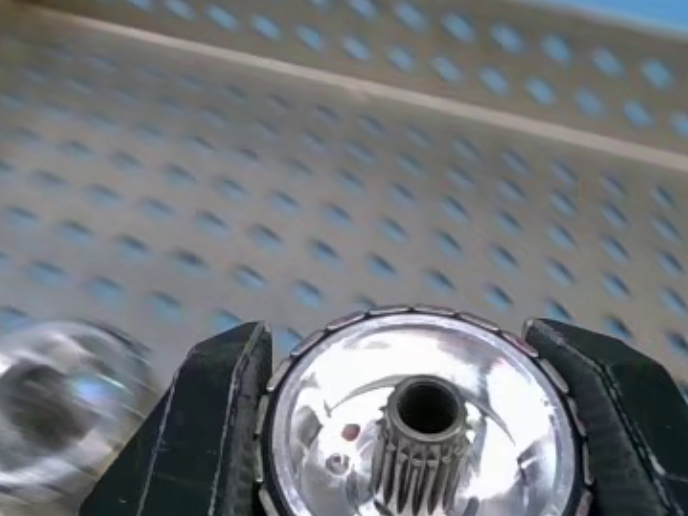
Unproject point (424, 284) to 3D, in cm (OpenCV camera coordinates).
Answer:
(2.0, 0.7, 19.2)

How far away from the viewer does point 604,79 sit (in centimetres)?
24.1

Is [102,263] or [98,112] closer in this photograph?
[102,263]

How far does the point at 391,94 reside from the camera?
0.823 feet

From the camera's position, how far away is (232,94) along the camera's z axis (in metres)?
0.24

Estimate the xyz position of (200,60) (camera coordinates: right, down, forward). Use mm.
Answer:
(-49, -66, 250)

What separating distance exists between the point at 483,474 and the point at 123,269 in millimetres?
126

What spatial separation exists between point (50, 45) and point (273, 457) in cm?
20.8

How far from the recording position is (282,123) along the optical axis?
231 millimetres

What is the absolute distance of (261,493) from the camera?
76 mm

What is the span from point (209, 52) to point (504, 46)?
98 millimetres

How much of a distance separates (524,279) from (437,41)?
0.293ft

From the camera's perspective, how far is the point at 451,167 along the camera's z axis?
0.746 feet

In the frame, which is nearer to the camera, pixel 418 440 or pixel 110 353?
pixel 418 440

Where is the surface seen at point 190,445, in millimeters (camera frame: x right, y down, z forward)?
(-14, 18, 69)

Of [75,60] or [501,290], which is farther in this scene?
[75,60]

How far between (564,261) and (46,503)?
14.5cm

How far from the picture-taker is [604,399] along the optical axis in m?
0.08

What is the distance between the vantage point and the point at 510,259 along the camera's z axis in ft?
0.67

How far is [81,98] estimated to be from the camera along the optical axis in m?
0.23

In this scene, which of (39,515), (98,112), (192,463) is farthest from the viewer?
(98,112)

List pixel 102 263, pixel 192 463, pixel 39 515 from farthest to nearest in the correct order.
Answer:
pixel 102 263, pixel 39 515, pixel 192 463

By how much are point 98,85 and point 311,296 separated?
10.6 centimetres
